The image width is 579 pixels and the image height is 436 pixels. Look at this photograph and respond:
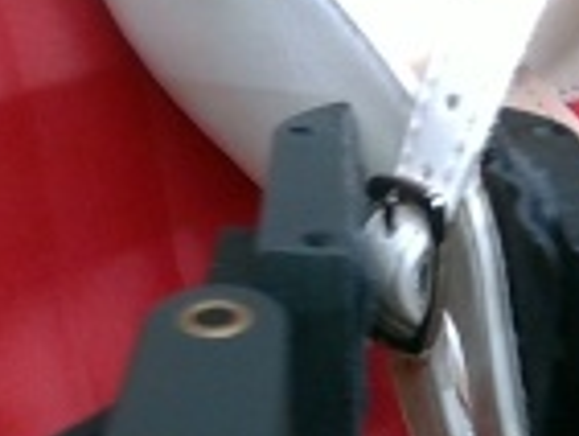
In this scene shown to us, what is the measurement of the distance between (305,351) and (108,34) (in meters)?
0.08

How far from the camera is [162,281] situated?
150 mm

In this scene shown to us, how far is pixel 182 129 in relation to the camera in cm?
14.9

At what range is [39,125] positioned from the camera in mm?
139

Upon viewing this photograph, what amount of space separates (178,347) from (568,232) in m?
0.04

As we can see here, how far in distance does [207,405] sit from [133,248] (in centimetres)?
8.6

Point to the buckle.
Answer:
(408, 215)

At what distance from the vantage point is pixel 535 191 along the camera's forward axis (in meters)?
0.09

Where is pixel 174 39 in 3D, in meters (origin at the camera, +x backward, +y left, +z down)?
(-0.121, 0.016, -0.024)

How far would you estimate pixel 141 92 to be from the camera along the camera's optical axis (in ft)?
0.48

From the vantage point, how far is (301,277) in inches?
3.09

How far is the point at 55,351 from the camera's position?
0.472ft

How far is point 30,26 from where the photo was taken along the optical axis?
0.14 metres

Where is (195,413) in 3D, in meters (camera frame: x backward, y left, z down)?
(-0.065, 0.007, 0.014)
